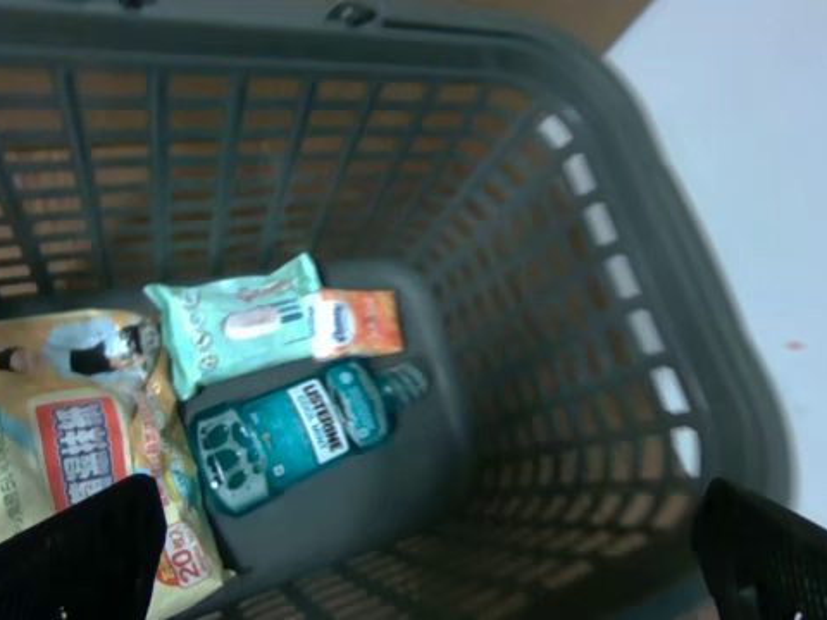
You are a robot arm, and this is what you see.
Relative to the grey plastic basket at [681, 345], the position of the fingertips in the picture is lower.
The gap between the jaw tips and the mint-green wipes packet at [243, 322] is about 343 mm.
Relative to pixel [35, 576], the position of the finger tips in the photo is higher.
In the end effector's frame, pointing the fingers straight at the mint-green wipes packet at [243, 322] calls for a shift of 134 mm to the left and 116 mm down.
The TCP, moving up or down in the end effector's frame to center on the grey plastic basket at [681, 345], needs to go 78 mm down.
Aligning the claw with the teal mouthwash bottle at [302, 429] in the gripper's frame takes 88 mm to the left and 176 mm down.
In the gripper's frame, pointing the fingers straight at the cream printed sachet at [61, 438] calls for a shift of 213 mm to the left and 136 mm down.
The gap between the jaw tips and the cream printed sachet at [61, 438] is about 313 mm.
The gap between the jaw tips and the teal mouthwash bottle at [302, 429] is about 314 mm.
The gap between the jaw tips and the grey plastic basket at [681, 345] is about 250 mm.
